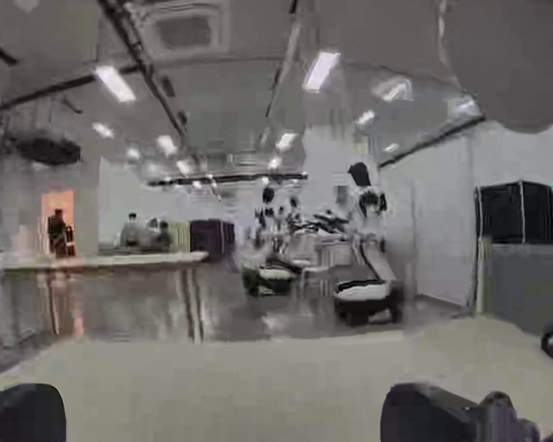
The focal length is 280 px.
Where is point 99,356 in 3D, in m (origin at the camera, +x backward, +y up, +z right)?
(-0.821, -0.506, -0.652)

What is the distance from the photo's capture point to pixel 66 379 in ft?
2.003

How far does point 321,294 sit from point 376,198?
1.507m

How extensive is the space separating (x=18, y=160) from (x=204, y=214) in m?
5.594

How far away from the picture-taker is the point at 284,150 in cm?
807.0

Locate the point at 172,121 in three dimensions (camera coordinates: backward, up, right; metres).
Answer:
(-6.259, 2.481, -2.418)

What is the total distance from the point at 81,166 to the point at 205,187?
3.569 meters

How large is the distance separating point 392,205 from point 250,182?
4911 millimetres

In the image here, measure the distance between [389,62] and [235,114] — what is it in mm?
4515

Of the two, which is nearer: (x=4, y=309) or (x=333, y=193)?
(x=4, y=309)

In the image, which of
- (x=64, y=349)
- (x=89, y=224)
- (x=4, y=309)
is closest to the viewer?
(x=64, y=349)

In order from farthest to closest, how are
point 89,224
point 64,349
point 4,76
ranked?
point 89,224
point 4,76
point 64,349

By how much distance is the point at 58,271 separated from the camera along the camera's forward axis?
5.236 ft

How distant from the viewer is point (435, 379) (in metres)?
0.658

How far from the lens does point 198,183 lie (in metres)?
7.913

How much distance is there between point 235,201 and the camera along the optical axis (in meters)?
8.005

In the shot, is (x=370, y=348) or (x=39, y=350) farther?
(x=39, y=350)

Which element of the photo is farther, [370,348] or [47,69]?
[47,69]

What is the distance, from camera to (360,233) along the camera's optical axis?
2.514 m

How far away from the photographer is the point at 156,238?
6285 millimetres

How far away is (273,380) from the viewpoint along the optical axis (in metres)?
0.741

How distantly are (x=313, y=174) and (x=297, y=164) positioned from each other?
2.039 m

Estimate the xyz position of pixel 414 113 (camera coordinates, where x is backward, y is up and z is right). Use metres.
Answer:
(-7.879, 3.386, 4.374)
